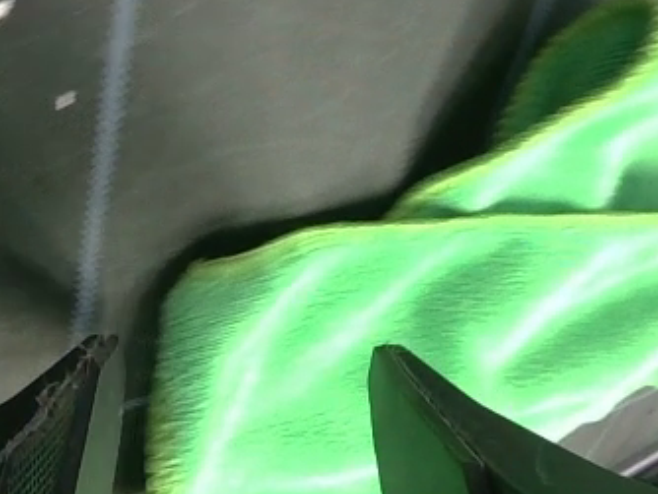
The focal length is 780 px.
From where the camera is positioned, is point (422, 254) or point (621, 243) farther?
point (621, 243)

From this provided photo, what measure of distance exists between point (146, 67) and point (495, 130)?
0.326ft

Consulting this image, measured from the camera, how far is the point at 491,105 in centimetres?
19.1

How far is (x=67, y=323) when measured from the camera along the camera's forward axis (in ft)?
0.475

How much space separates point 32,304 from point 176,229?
3.0 centimetres

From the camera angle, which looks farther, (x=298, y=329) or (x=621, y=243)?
(x=621, y=243)

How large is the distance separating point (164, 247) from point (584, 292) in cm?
12.0

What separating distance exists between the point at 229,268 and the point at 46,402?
0.055 meters

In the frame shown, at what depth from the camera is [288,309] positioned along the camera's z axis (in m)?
0.163

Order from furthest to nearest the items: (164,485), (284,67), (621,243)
(621,243) → (164,485) → (284,67)

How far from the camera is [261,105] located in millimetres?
145

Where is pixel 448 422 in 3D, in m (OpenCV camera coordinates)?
(0.015, 0.023, 0.101)

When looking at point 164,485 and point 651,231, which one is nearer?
point 164,485

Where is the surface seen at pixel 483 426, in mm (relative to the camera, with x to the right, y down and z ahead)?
(20, 23, 101)

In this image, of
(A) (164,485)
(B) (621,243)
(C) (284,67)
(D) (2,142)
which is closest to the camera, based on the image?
(D) (2,142)

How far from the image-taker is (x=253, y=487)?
187mm

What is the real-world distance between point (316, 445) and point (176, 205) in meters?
0.077

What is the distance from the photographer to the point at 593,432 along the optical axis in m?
0.414

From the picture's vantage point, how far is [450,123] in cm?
18.4

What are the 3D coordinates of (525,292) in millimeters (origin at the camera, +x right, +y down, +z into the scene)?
(49, 11, 199)

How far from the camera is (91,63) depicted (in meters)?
0.118

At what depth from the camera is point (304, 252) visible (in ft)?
0.520

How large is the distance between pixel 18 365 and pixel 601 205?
5.85 inches
